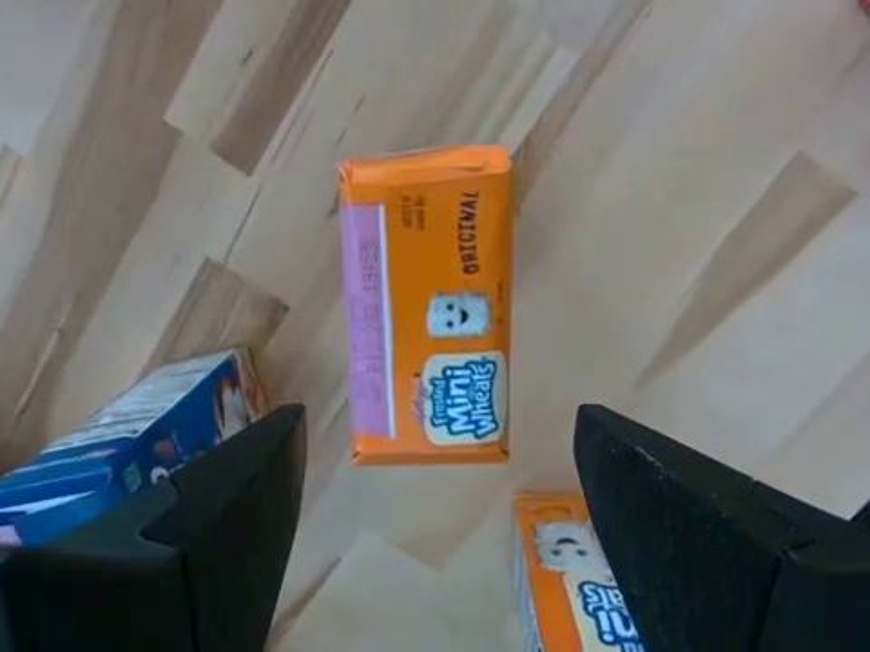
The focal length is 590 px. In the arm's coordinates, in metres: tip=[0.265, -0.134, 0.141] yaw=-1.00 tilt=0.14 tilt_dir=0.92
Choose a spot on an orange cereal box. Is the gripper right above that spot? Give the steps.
Orange cereal box: pixel (428, 303)
Where the gripper would land: (445, 389)
Offset right in the image ≈ -0.004 m
Offset up in the image ≈ 0.019 m
Image right, in the arm's axes = (cos(yaw), sin(yaw)) = (cos(-1.00), sin(-1.00)) = (0.540, -0.841)
Image up, in the arm's axes = (-sin(yaw), cos(yaw)) = (0.841, 0.540)
Move = offset right × image right + offset up × image up = -0.004 × (0.540, -0.841) + 0.019 × (0.841, 0.540) = (0.014, 0.014) m
Goal = tip + move = (0.265, -0.134) + (0.014, 0.014) = (0.279, -0.120) m
Length of the move = √(0.014² + 0.014²) = 0.01980 m
Lined up (within 0.02 m)? 0.01980 < 0.02, so yes
